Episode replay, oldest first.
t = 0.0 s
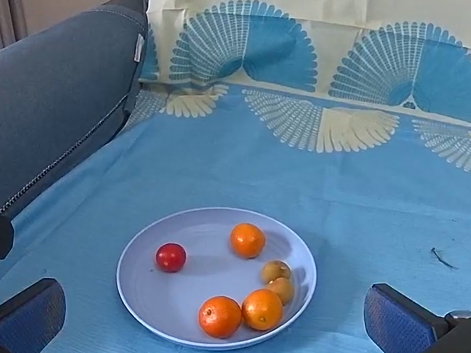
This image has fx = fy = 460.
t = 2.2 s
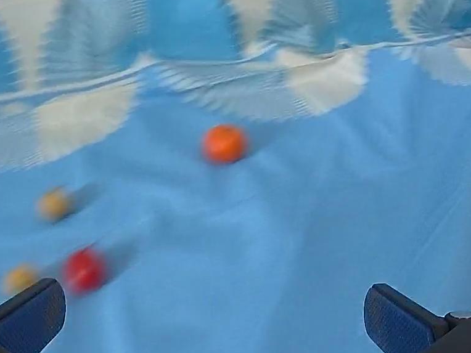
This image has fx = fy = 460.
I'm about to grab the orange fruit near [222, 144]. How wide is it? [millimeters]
42

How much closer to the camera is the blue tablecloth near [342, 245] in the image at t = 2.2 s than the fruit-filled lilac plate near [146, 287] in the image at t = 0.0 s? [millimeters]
101

